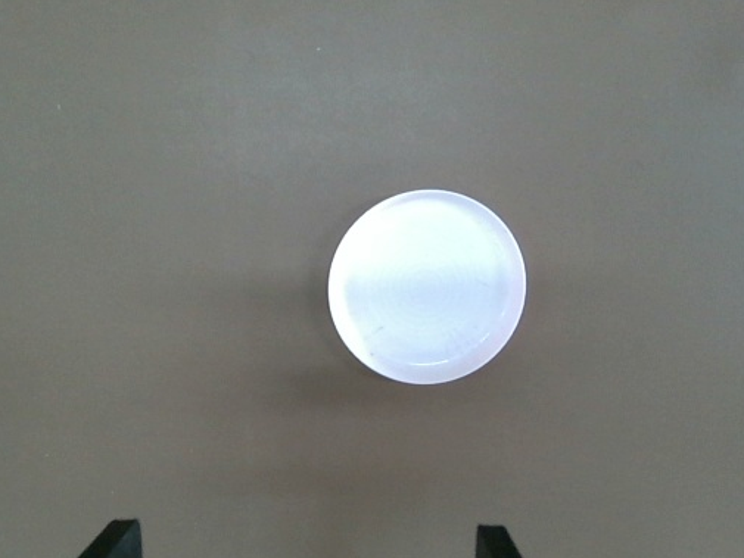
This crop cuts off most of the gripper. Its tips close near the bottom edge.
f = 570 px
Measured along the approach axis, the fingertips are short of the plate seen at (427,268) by 39cm.
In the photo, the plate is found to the right of the gripper.
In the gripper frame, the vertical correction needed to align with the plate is 7cm up.
